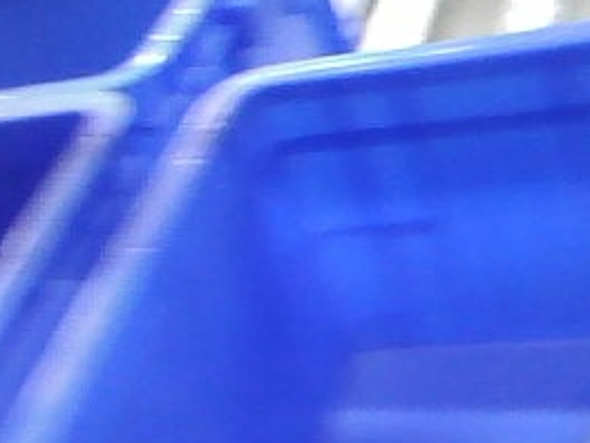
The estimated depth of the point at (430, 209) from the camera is 48.5 cm.
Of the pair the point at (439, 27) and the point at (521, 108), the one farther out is the point at (439, 27).
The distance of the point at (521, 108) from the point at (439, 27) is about 47.2 cm.
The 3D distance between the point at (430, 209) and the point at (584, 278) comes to 7.6 cm.
